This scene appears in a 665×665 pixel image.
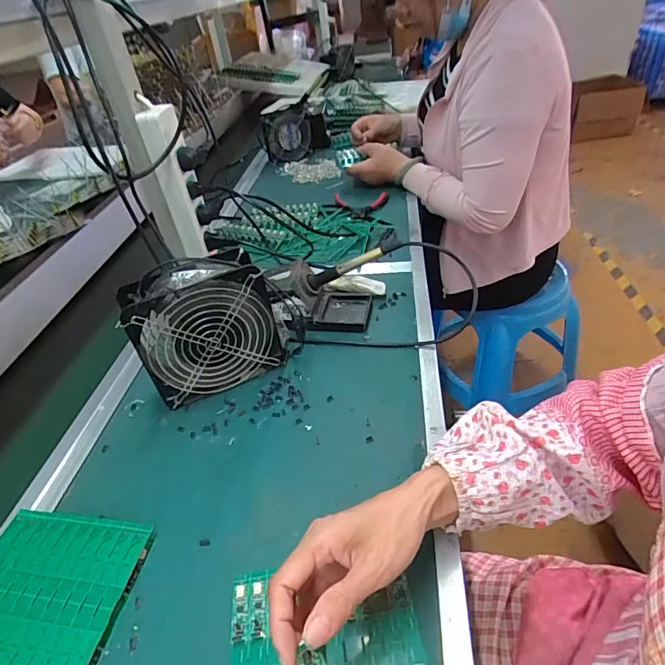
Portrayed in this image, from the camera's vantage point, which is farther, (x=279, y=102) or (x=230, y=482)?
(x=279, y=102)

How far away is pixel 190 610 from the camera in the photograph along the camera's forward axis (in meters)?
0.36

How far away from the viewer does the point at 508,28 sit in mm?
731

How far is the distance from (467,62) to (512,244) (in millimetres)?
356

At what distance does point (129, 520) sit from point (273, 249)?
52.5 centimetres

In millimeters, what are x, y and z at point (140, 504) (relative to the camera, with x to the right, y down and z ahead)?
(-187, 168, 435)

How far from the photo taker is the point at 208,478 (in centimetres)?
45.0

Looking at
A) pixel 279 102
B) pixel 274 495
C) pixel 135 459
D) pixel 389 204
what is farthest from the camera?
pixel 279 102

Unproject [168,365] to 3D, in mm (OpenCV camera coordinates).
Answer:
(-180, 36, 489)

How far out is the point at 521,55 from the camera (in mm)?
730

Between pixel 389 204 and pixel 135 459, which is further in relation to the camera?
pixel 389 204

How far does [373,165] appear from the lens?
0.93m

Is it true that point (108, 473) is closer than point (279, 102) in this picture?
Yes

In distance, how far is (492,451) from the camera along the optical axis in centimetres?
35.8

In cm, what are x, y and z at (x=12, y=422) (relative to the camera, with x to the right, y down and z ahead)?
(-45.1, 12.7, 62.8)

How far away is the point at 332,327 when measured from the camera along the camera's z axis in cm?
59.9

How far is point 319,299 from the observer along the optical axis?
2.010ft

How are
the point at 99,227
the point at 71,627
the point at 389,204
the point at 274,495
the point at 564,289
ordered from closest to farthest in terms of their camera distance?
the point at 71,627 < the point at 274,495 < the point at 99,227 < the point at 389,204 < the point at 564,289

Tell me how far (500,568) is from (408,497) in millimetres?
304

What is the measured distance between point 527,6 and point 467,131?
0.24m

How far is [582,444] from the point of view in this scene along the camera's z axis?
34.7 cm

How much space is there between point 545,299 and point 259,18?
1604 mm

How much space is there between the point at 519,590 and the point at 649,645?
10.60 inches
